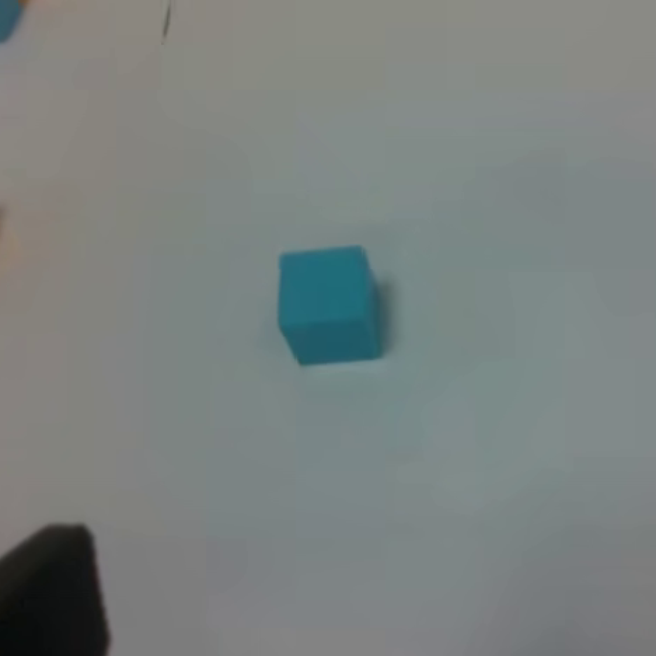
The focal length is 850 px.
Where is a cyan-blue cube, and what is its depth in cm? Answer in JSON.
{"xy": [327, 311], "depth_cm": 37.4}
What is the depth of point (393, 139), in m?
0.480
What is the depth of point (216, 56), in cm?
53.3
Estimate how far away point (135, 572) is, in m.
0.354
